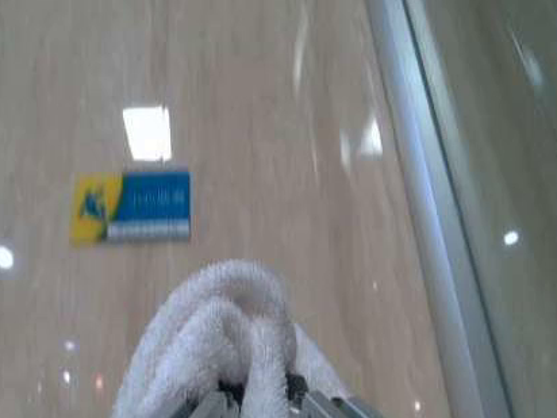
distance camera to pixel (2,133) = 46.1 cm
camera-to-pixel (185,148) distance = 47.3 cm
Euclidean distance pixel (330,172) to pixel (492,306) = 18.0 cm
